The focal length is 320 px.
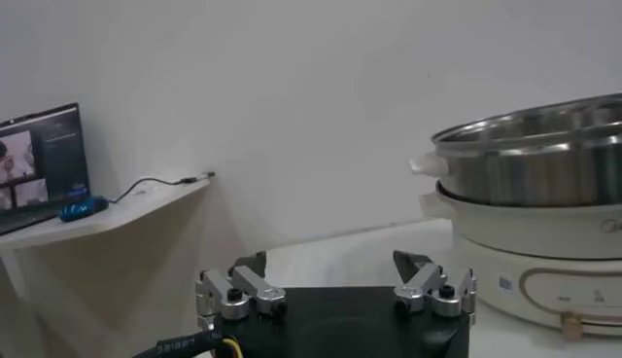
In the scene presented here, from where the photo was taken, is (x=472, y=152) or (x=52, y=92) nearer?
(x=472, y=152)

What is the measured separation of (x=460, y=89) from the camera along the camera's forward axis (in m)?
0.687

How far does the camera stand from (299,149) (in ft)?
2.496

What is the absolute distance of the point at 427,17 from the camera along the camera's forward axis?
0.668 m

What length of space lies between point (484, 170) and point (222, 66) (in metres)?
0.624

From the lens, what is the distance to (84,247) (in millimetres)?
896

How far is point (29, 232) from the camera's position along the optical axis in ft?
1.822

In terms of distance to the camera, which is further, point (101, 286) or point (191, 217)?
point (101, 286)

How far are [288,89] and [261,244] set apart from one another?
39.1 centimetres

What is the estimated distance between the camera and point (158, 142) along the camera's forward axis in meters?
0.806

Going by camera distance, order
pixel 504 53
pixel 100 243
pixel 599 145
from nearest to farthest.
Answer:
pixel 599 145 < pixel 504 53 < pixel 100 243

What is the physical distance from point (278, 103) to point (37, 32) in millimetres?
641

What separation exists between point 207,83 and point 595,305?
781mm

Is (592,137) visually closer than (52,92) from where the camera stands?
Yes

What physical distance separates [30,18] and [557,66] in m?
1.227

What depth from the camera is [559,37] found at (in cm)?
64.1

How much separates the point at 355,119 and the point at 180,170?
0.458 m

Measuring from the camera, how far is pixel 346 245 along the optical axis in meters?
0.716

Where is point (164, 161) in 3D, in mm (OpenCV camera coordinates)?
(-382, -54, 813)

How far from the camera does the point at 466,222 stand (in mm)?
393

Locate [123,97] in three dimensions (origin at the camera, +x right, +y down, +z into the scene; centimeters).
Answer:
(-47.8, -21.1, 79.6)

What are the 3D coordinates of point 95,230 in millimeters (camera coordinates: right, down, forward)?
(-346, 76, 500)

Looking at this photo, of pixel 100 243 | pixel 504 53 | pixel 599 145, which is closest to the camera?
pixel 599 145
